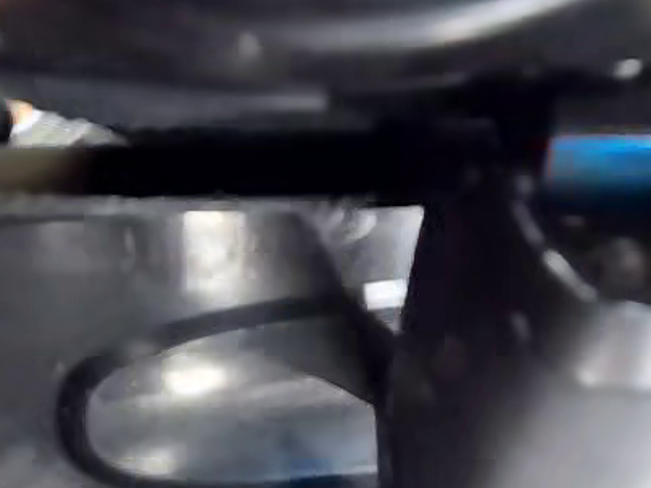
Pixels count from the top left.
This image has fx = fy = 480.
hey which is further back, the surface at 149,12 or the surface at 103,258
the surface at 103,258
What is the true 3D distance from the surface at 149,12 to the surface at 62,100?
2.3 centimetres
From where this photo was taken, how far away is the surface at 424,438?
7.3 centimetres
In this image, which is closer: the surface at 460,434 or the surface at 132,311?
the surface at 460,434
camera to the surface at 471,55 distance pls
5.2 centimetres
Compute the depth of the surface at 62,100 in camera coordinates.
6.6 centimetres
